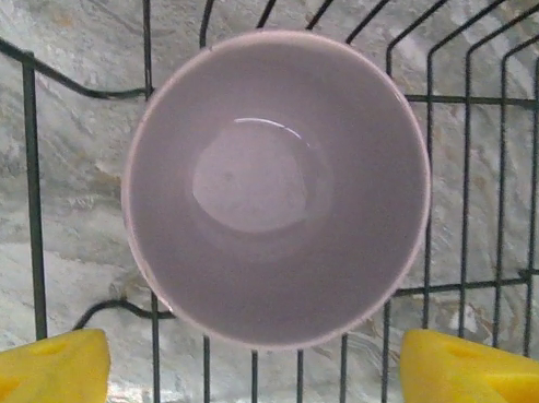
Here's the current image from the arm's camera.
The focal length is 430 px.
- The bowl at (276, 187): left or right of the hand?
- right
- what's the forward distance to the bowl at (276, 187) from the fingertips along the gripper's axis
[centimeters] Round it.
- Close to 15 centimeters.
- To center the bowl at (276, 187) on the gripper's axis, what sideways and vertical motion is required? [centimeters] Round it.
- The gripper should go 1 centimeter to the right and 3 centimeters down.
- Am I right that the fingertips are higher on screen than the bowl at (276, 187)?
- No.
